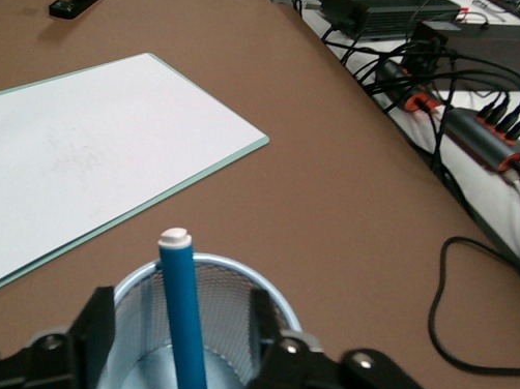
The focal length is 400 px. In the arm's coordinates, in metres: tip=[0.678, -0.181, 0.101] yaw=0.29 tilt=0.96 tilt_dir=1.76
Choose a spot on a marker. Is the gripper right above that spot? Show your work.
Marker: pixel (184, 329)
Going straight down, the gripper lands at: (180, 328)
Offset right in the image ≈ 0.002 m
Offset up in the image ≈ 0.000 m
Image right, in the arm's axes = (cos(yaw), sin(yaw)) = (cos(0.29), sin(0.29)) = (0.958, 0.286)
Image up, in the arm's axes = (-sin(yaw), cos(yaw)) = (-0.286, 0.958)
Move = offset right * image right + offset up * image up = 0.002 * (0.958, 0.286) + 0.000 * (-0.286, 0.958) = (0.002, 0.001) m
Target = tip + move = (0.678, -0.181) + (0.002, 0.001) = (0.680, -0.180) m
Length of the move = sqrt(0.002^2 + 0.001^2) = 0.002 m
Lined up (within 0.02 m)? 0.002 < 0.02, so yes
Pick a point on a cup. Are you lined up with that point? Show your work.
Cup: pixel (225, 274)
Going straight down, the gripper lands at: (180, 328)
Offset right in the image ≈ 0.021 m
Offset up in the image ≈ 0.029 m
Image right, in the arm's axes = (cos(yaw), sin(yaw)) = (cos(0.29), sin(0.29)) = (0.958, 0.286)
Image up, in the arm's axes = (-sin(yaw), cos(yaw)) = (-0.286, 0.958)
Move = offset right * image right + offset up * image up = 0.021 * (0.958, 0.286) + 0.029 * (-0.286, 0.958) = (0.012, 0.034) m
Target = tip + move = (0.678, -0.181) + (0.012, 0.034) = (0.690, -0.147) m
Length of the move = sqrt(0.012^2 + 0.034^2) = 0.036 m
Lined up (within 0.02 m)? 0.036 >= 0.02, so no
